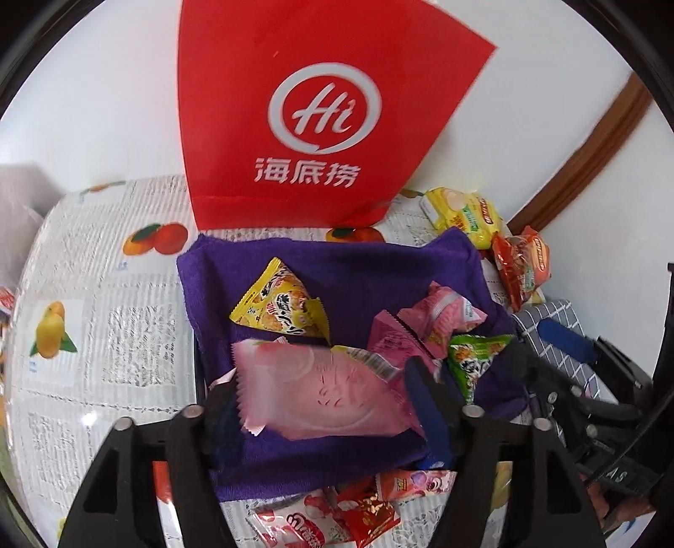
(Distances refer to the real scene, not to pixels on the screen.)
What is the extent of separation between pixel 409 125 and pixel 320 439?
0.274 m

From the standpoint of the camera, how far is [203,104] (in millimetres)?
131

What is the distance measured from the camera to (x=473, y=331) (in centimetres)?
28.7

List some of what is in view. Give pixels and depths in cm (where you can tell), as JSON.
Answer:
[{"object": "yellow packet", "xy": [283, 307], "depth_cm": 19.1}, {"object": "green packet", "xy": [476, 361], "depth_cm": 20.1}, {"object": "purple towel", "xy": [362, 269], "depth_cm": 27.2}, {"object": "pale pink packet", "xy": [311, 387]}, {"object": "red paper bag", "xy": [307, 114], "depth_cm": 15.9}]

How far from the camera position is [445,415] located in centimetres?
7.3

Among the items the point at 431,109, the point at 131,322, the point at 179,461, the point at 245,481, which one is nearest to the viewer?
the point at 179,461

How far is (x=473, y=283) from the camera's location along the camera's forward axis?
0.301 metres

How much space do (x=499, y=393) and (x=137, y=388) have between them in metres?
0.376

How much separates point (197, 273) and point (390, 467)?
0.721 ft

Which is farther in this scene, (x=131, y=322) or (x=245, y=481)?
(x=131, y=322)

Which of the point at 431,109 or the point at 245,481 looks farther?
the point at 431,109

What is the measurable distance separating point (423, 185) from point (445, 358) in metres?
0.320

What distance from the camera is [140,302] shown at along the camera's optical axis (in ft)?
0.656

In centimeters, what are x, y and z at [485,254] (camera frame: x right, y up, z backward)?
(26.6, 6.7, -39.3)

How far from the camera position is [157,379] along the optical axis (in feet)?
0.571

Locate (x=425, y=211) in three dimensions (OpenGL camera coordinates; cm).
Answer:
(14.8, 12.9, -37.9)

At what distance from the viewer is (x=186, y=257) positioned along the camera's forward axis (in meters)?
0.202

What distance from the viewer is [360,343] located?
24.2 cm
